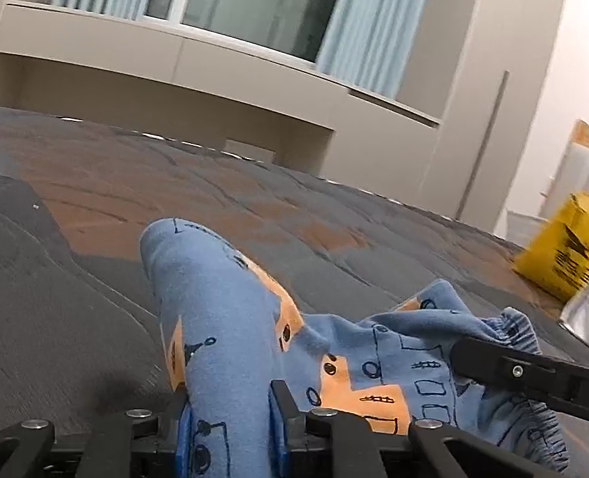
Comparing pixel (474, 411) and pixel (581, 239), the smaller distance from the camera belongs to pixel (474, 411).
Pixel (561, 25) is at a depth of 6.7 ft.
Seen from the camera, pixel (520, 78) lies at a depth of 6.8 ft.
